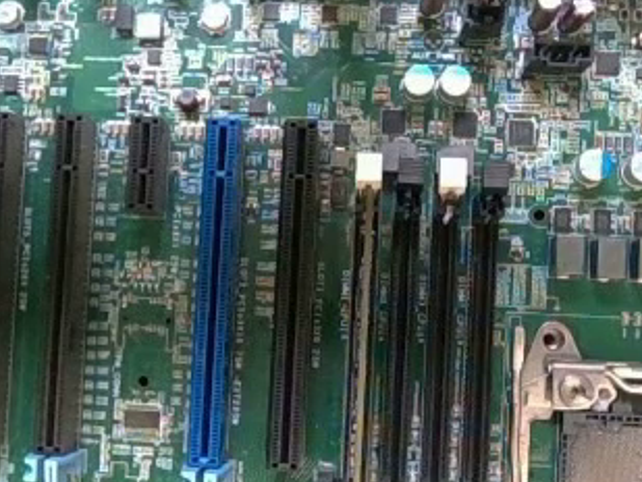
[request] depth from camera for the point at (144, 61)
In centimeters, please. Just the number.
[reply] 22.6
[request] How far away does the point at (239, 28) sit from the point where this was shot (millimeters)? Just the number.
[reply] 226
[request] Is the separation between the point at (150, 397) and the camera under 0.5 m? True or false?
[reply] True
